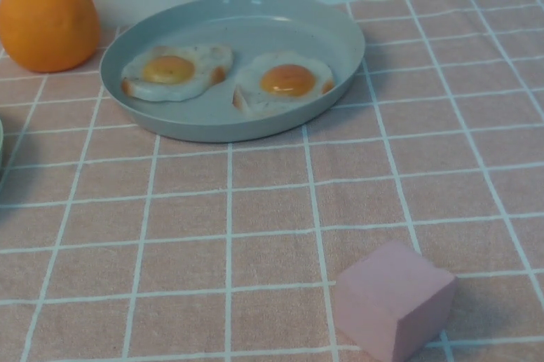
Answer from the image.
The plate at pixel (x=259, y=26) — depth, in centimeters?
49.5 centimeters
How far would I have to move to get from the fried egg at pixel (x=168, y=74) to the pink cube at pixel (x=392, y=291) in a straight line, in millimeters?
269 millimeters
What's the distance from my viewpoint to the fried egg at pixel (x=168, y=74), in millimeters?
455 millimeters
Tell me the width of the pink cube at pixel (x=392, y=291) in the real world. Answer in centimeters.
5.0 centimeters
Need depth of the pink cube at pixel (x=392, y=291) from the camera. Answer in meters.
0.255 meters
